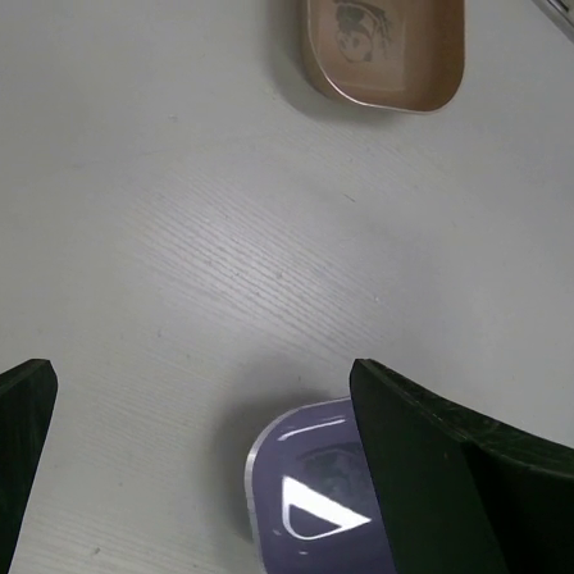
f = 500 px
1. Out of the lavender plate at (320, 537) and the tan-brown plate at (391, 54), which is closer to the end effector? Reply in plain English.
Of the two candidates, the lavender plate at (320, 537) and the tan-brown plate at (391, 54), the one nearest the TCP is the lavender plate.
